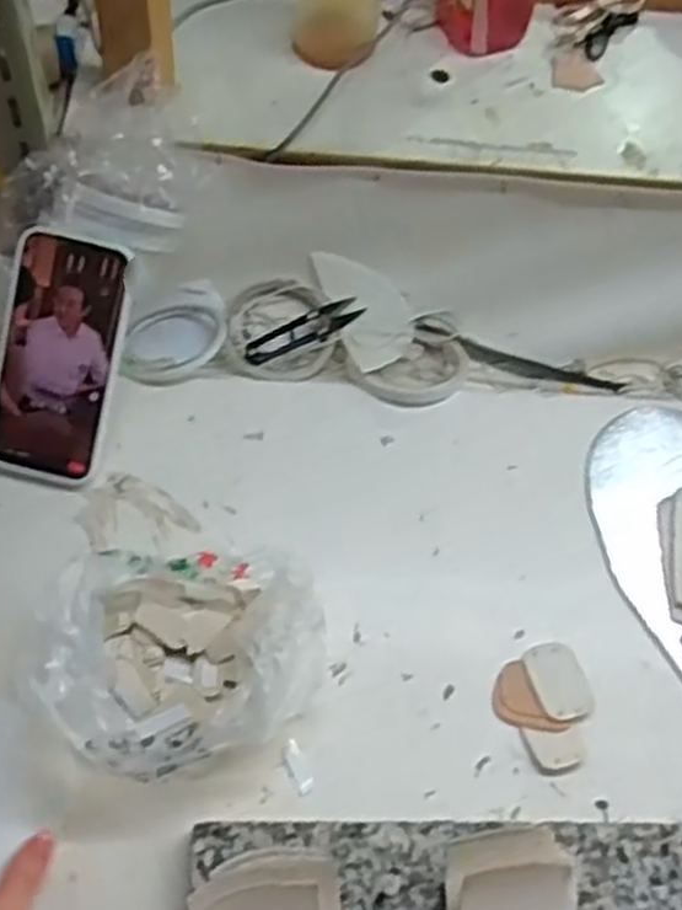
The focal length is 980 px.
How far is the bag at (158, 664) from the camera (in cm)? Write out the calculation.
Edge pixels: (30, 666), (326, 666)
True span: about 18.0 cm
Apparent span = 326 - 30 = 296 px
Depth = focal length * true span / apparent span = 980 * 18.0 / 296 = 59.6 cm
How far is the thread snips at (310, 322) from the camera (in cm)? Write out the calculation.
Edge pixels: (249, 364), (362, 308)
True span: about 9.9 cm
Apparent span = sqrt((362 - 249)^2 + (364 - 308)^2) = 126 px
Depth = focal length * true span / apparent span = 980 * 9.9 / 126 = 77.0 cm
